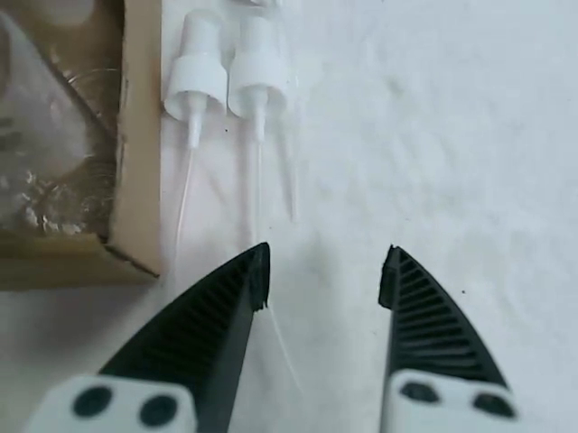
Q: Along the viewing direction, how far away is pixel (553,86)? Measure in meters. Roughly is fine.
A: ~0.23 meters
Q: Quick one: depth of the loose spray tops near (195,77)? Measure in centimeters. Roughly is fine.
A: ~18 centimeters
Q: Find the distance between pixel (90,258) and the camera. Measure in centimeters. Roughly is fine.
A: ~12 centimeters
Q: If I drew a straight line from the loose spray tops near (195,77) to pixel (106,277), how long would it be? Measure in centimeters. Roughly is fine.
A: ~10 centimeters
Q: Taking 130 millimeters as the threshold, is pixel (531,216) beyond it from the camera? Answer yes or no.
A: yes
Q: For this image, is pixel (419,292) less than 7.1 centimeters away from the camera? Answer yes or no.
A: no
